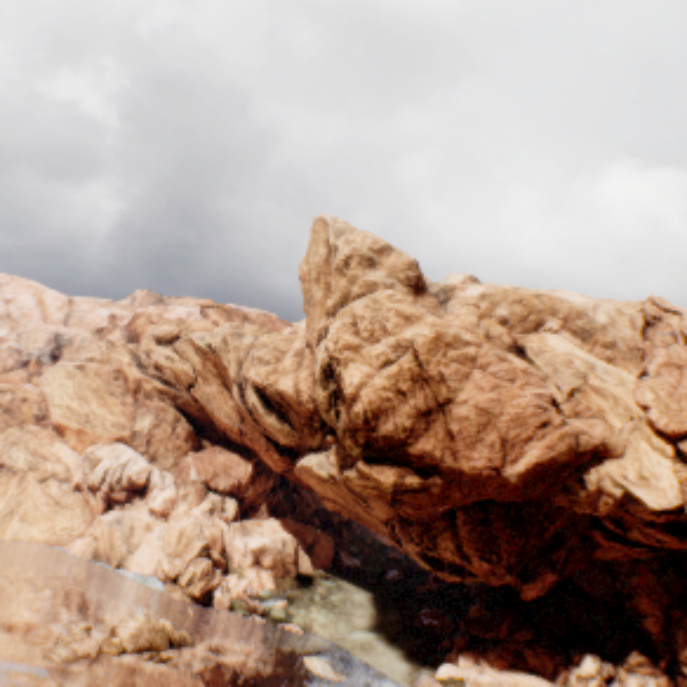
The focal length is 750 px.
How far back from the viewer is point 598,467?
231 feet

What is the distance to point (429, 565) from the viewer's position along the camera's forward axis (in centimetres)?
7935

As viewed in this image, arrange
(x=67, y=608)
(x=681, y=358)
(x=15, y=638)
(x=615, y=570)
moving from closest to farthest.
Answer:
(x=15, y=638)
(x=67, y=608)
(x=681, y=358)
(x=615, y=570)

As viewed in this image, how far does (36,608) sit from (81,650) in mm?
11750

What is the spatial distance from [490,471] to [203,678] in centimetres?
2872

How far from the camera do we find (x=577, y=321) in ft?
269

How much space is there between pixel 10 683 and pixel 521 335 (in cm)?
5457

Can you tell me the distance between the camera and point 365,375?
67.6 metres

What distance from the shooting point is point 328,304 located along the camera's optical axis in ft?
250

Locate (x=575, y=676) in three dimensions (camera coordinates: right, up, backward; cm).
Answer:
(2086, -3116, -7872)

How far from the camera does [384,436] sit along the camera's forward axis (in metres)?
67.1

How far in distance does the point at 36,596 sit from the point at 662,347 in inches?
2603

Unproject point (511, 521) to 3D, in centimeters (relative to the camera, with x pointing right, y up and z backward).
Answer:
(1465, -1612, -7464)

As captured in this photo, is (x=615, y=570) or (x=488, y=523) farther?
(x=615, y=570)

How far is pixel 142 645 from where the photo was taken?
63.0m

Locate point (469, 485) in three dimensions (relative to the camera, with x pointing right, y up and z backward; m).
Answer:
(9.92, -11.83, -67.64)

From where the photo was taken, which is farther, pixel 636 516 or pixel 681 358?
pixel 681 358

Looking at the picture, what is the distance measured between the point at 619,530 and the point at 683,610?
44.2ft

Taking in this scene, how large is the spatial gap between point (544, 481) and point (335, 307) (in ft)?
79.9

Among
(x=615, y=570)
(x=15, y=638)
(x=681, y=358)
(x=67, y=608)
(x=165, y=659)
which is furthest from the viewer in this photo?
(x=615, y=570)

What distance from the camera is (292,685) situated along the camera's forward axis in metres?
66.4

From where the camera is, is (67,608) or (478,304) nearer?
(67,608)

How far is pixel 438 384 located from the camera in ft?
218
